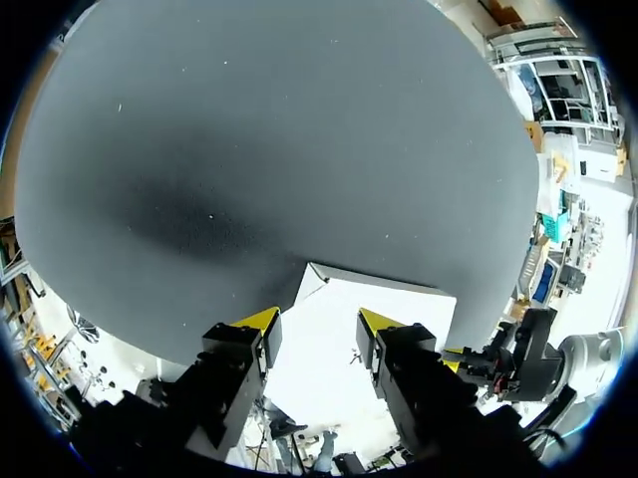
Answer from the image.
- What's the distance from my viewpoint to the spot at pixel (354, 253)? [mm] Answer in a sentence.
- In camera coordinates, the spot at pixel (354, 253) has a depth of 204 millimetres.
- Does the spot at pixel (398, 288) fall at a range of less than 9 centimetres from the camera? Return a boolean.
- False
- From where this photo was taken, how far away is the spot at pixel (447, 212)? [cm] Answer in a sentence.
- The distance from the camera to the spot at pixel (447, 212) is 23.6 centimetres.
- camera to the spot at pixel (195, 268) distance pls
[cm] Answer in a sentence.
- The spot at pixel (195, 268) lies at roughly 16.1 centimetres from the camera.
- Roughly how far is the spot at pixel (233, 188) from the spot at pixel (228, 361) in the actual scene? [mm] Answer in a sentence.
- The distance separating the spot at pixel (233, 188) and the spot at pixel (228, 361) is roughly 133 millimetres.
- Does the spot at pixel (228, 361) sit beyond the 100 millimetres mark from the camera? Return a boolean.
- False
